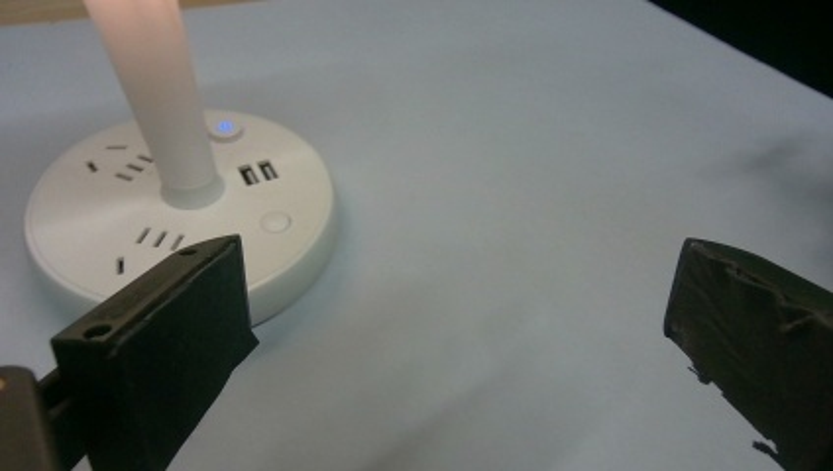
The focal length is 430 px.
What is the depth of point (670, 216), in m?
0.271
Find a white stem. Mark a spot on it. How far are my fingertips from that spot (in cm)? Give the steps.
Where the fingertips would meet: at (453, 264), depth: about 11.4 cm
White stem: at (140, 24), depth: about 11.7 cm
Ahead = object depth - fingertip depth = 11.7 - 11.4 = 0.3 cm
Right of the fingertips: about -8.6 cm
Down from the fingertips: about -6.6 cm
Straight-line distance = sqrt(ahead^2 + right^2 + down^2) = sqrt(0.3^2 + (-8.6)^2 + (-6.6)^2) = 10.8 cm
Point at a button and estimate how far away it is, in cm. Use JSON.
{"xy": [276, 220], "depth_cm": 17.6}
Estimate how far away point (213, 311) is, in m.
0.077
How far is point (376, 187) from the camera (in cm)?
24.0
